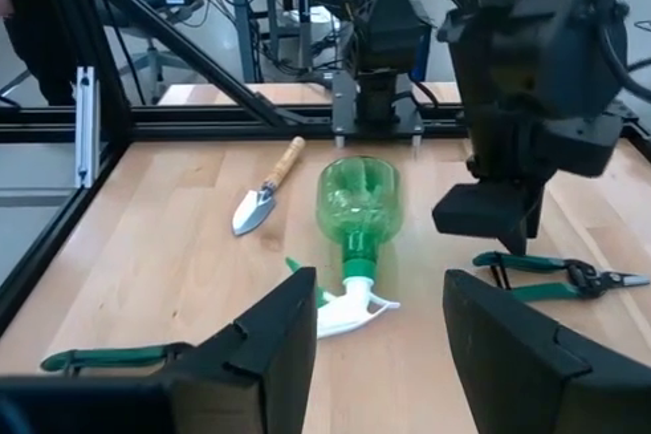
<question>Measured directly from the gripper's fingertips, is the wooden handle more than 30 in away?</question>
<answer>nope</answer>
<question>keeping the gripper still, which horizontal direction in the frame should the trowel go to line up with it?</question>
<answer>right</answer>
